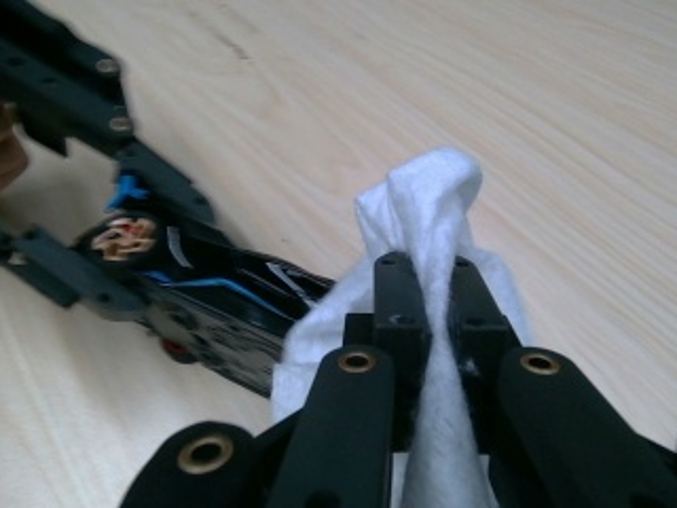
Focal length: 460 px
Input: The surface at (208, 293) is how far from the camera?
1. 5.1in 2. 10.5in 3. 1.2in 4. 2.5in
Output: 1.
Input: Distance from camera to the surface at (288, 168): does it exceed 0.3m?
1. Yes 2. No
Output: 2.
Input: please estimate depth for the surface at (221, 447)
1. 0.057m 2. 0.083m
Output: 1.
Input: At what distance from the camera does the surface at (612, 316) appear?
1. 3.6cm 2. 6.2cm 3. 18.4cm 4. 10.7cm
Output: 3.
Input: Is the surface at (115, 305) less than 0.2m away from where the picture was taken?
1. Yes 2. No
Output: 1.
